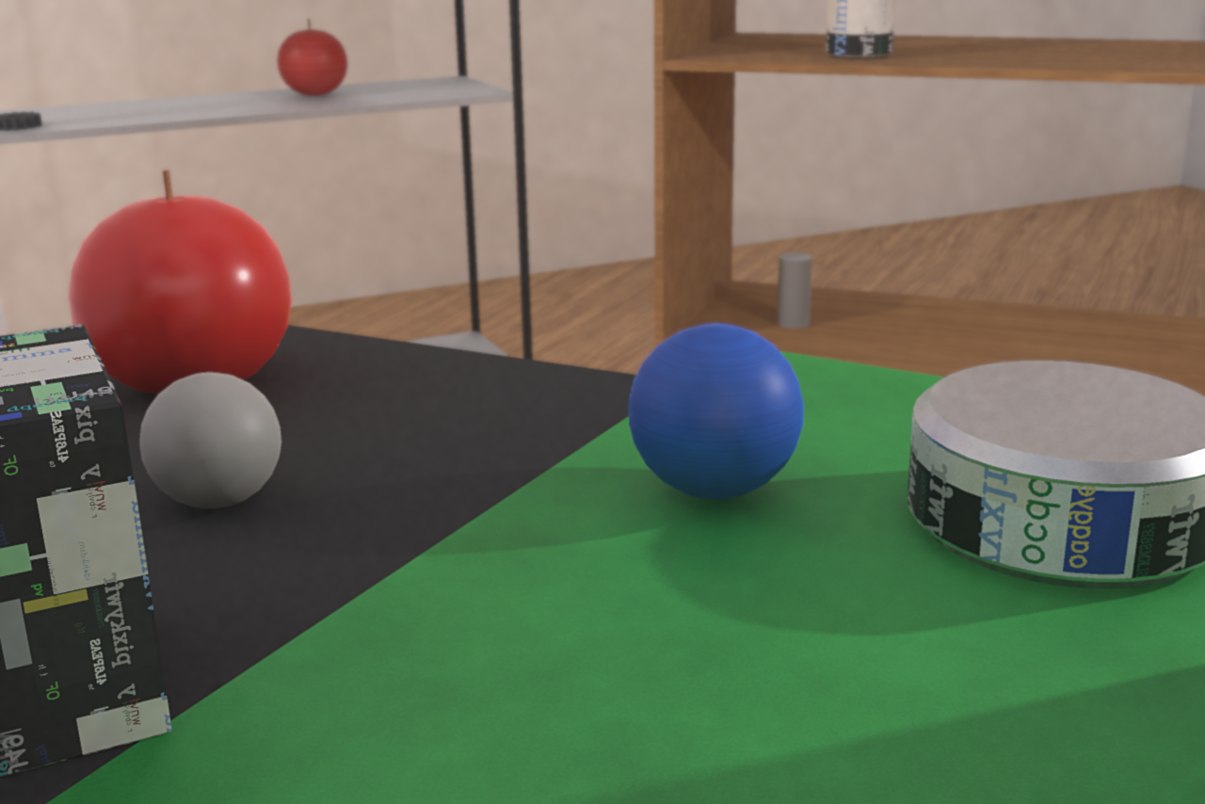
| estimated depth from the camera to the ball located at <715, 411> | 1.2 feet |
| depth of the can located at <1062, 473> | 1.1 feet |
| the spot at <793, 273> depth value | 5.0 feet |
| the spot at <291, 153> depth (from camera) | 8.7 feet |
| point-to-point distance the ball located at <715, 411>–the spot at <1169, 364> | 3.8 feet |
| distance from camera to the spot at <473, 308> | 5.2 feet |
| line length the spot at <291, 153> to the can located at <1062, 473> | 8.1 feet |
